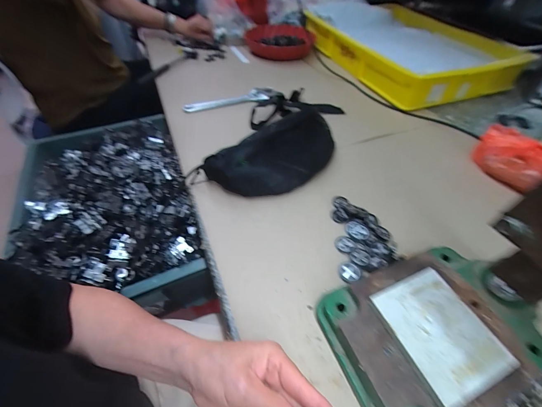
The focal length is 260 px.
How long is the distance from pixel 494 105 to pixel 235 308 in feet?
2.813

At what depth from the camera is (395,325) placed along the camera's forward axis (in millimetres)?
266

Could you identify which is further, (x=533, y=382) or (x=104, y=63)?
(x=104, y=63)

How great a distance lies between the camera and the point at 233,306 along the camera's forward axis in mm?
341

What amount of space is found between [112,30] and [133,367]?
48.86 inches

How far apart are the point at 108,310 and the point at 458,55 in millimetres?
1424

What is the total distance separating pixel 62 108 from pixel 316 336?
0.922 m

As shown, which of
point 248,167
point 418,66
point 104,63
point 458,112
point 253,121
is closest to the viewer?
point 248,167

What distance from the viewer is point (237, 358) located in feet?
0.720

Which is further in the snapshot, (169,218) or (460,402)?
(169,218)

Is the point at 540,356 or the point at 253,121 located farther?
the point at 253,121

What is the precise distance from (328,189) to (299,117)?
5.98 inches

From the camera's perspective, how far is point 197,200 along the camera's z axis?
17.54 inches

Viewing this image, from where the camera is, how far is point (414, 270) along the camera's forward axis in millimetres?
312

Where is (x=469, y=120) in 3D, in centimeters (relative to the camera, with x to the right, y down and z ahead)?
(49.1, -20.6, 63.5)

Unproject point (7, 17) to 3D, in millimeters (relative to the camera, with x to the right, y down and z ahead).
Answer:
(-615, -432, 597)

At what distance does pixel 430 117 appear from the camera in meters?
0.630

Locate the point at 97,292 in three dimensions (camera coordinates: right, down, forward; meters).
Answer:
(-0.218, 0.111, 0.321)

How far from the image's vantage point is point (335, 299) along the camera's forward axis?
311 mm

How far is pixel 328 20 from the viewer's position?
0.950 metres

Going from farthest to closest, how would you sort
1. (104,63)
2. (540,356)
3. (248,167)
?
(104,63), (248,167), (540,356)

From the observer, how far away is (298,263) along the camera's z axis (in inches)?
14.45

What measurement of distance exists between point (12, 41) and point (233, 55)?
0.552 meters
